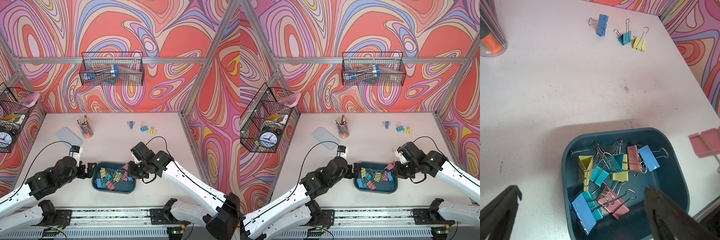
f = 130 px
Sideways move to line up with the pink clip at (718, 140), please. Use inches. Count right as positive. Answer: 7.5
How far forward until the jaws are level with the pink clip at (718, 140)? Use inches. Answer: 3.5
